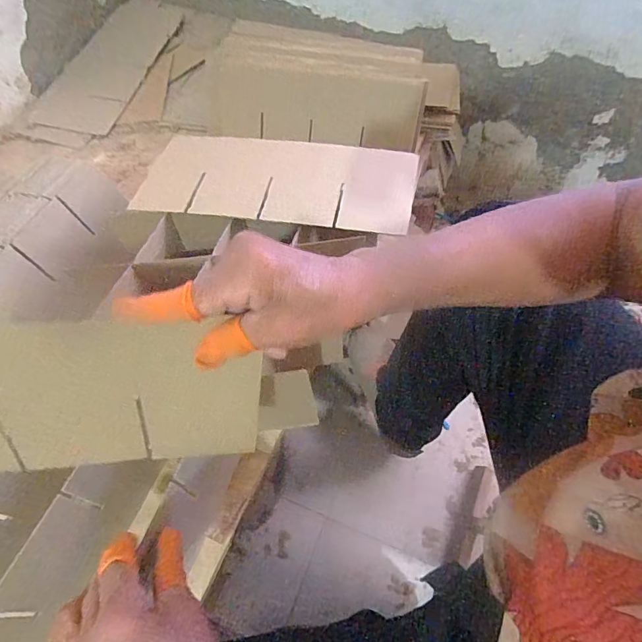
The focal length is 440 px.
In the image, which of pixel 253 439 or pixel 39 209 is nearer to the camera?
pixel 253 439

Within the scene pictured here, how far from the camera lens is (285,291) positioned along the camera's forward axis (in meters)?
0.24

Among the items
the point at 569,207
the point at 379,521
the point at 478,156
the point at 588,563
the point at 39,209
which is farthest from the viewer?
the point at 478,156

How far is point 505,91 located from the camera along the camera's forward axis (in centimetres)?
89.5

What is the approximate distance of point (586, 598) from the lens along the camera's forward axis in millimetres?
229

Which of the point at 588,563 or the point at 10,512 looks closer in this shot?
the point at 588,563

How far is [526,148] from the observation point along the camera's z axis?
98.3cm

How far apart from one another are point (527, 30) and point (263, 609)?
3.568 ft

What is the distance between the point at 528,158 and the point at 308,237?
775 mm

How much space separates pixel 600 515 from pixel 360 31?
3.128ft

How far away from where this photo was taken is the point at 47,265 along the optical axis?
530 mm

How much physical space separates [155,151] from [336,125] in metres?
0.32

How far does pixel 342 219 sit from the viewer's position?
0.46 m

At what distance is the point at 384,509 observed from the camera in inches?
29.81

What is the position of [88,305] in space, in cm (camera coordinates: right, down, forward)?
(-29.5, -2.0, 55.4)

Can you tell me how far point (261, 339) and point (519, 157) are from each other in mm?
979

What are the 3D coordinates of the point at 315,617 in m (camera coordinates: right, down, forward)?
(-0.009, 0.460, 0.676)

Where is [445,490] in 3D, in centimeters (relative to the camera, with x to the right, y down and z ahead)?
(21.6, 29.5, 76.0)

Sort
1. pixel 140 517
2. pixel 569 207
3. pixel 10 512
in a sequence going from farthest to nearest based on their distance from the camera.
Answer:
pixel 140 517
pixel 10 512
pixel 569 207

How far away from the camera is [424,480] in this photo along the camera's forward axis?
76.9cm

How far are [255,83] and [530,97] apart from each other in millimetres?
572

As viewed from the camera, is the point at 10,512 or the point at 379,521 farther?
the point at 379,521

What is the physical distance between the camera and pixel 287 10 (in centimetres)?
90.9
